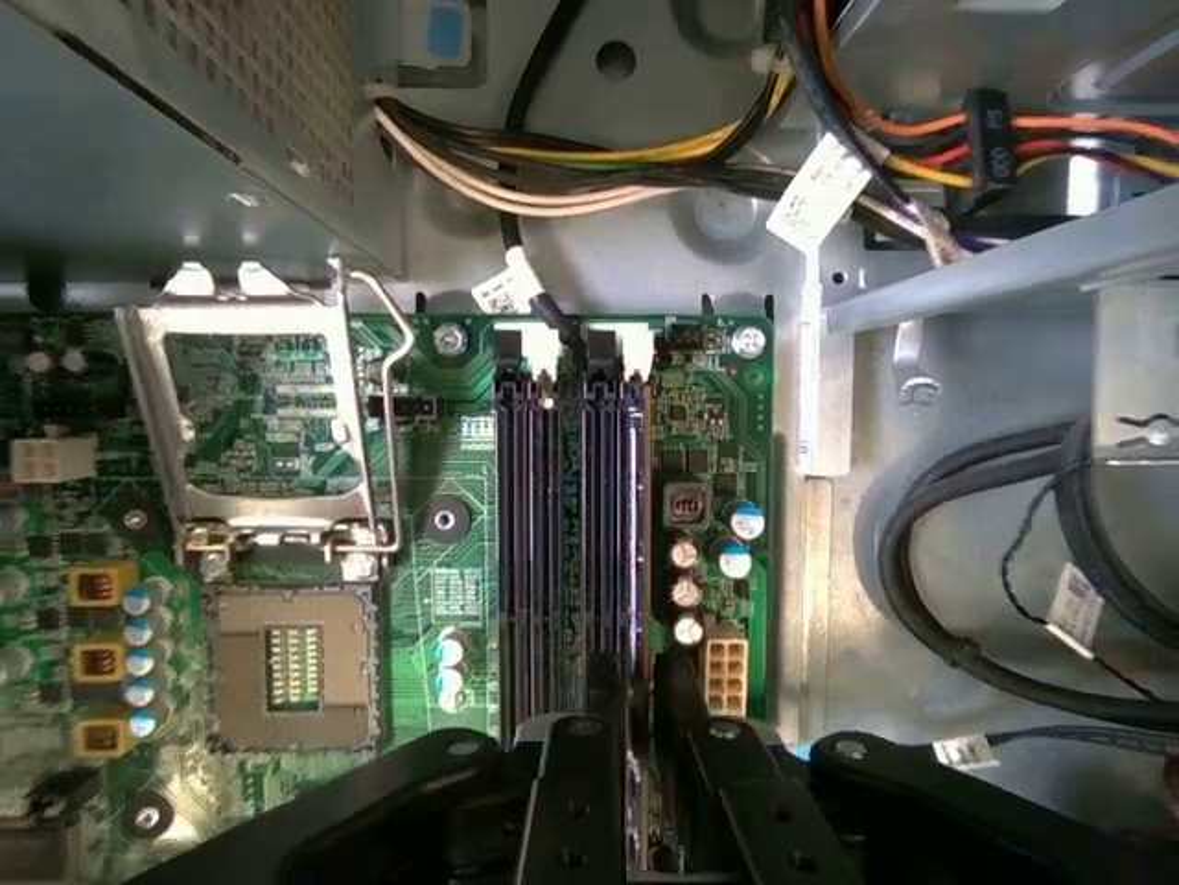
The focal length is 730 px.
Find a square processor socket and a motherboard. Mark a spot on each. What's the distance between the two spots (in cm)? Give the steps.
Square processor socket: at (291, 653), depth: about 17.9 cm
Motherboard: at (308, 542), depth: about 17.3 cm
Offset in the image plane: about 2.9 cm
Depth offset = 17.9 - 17.3 = 0.6 cm
Total distance = sqrt(offset in the image plane^2 + depth offset^2) = sqrt(2.9^2 + 0.6^2) = 3.0 cm
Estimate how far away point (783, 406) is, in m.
0.188
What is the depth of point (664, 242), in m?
0.186
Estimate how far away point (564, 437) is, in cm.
17.2
